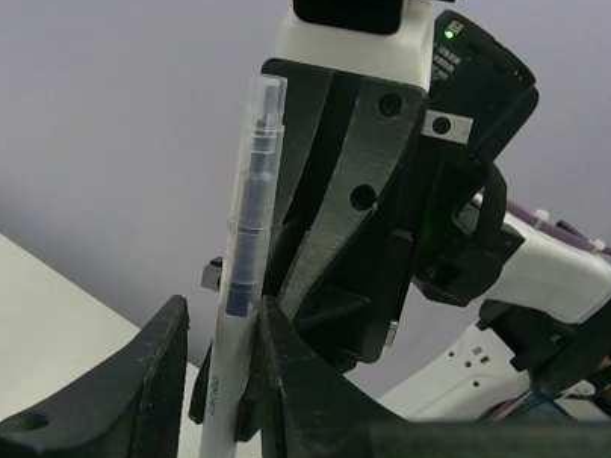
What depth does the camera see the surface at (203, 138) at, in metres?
approximately 0.751 m

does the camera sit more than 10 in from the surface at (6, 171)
yep

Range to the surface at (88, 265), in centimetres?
approximately 80.5 cm

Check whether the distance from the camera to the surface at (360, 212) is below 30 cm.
yep

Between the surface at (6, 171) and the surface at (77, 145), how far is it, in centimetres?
approximately 11.0 cm

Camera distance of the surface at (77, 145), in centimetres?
approximately 75.2 cm

